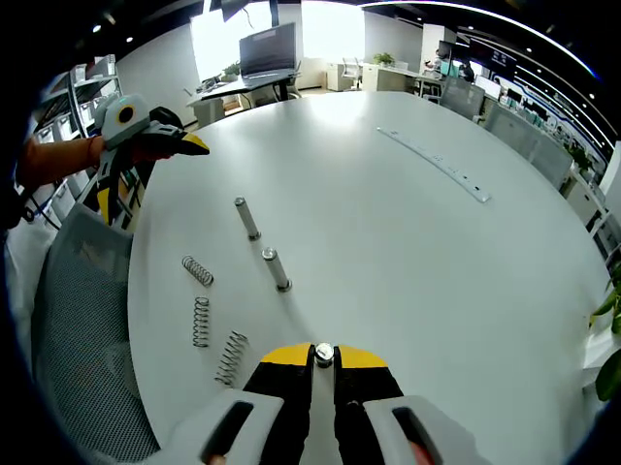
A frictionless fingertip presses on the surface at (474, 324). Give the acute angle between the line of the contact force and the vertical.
0°.

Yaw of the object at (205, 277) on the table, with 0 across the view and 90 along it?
32°.

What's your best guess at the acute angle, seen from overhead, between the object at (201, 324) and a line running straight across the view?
82°.

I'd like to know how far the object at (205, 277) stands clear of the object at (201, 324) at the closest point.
1.3 cm.

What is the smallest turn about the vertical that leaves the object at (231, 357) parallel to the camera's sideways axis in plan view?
73°.

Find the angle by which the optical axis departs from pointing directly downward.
40°.

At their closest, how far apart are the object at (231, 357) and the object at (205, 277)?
6.3 cm.

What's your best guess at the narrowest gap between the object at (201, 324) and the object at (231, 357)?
1.9 cm.

